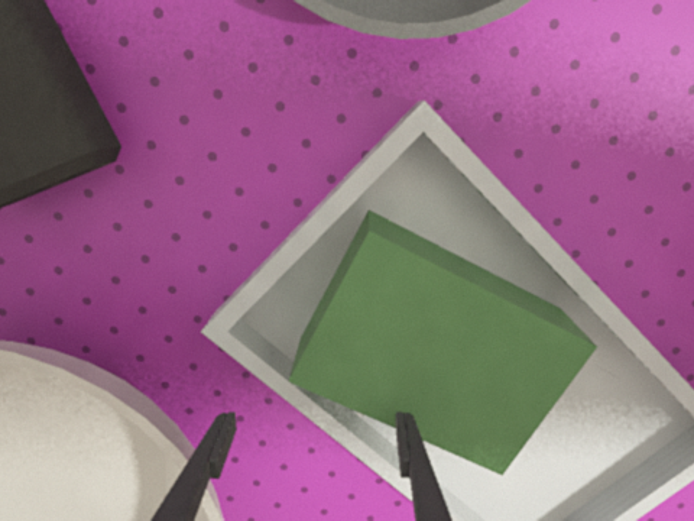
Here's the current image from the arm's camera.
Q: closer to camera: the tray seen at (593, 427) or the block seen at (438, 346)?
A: block
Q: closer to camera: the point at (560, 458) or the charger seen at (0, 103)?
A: charger seen at (0, 103)
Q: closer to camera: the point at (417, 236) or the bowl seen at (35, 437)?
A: point at (417, 236)
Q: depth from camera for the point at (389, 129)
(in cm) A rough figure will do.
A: 13
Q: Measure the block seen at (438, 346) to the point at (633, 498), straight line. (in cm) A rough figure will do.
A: 9
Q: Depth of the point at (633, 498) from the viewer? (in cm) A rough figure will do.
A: 15
